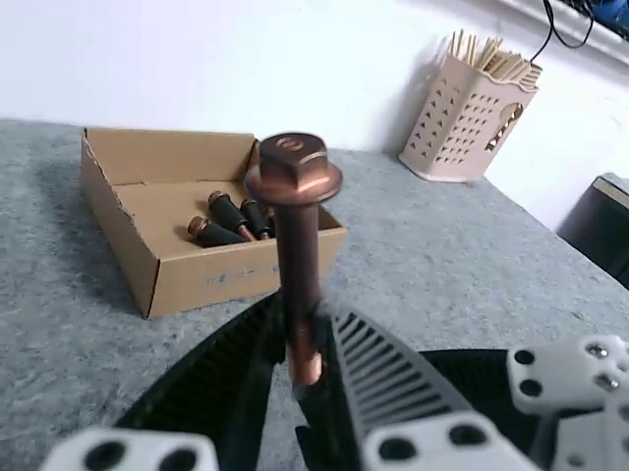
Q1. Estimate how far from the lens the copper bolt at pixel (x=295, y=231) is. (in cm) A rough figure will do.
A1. Depth: 11 cm.

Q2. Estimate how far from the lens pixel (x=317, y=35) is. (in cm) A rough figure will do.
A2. Depth: 51 cm.

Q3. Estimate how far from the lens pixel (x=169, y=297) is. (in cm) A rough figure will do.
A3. Depth: 27 cm.

